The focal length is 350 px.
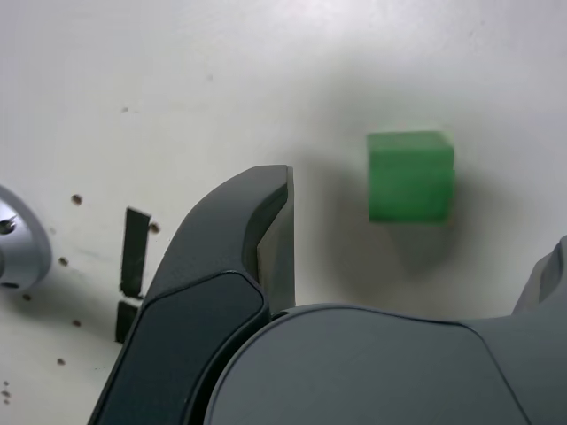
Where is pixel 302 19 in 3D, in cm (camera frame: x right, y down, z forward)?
(1.2, -10.6, 18.7)

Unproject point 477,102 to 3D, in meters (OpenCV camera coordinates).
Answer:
(0.108, -0.061, 0.188)

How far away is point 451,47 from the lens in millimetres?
179

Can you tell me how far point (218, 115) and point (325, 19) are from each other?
0.084 meters

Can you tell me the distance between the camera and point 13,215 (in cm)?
28.4

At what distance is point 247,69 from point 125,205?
0.144m

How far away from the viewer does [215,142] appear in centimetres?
22.9

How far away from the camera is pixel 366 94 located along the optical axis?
19.8cm

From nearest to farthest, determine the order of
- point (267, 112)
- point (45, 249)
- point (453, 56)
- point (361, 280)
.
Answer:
point (453, 56) → point (267, 112) → point (361, 280) → point (45, 249)

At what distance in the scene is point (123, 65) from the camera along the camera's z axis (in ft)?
0.719

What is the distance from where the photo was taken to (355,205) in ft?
0.746

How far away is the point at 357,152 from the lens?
0.696ft

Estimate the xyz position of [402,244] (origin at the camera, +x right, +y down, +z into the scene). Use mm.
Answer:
(82, 21, 232)

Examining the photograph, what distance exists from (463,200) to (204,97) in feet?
0.569

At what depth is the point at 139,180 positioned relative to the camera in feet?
0.838

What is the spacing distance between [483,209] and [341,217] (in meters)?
0.087

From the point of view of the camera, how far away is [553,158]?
0.630 feet

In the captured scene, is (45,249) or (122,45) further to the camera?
(45,249)

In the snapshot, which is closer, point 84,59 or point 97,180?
point 84,59

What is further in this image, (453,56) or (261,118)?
(261,118)

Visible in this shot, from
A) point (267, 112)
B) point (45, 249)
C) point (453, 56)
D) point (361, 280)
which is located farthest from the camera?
point (45, 249)

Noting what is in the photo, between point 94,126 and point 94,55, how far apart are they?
0.048 metres

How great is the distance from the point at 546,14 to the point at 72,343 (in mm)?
460
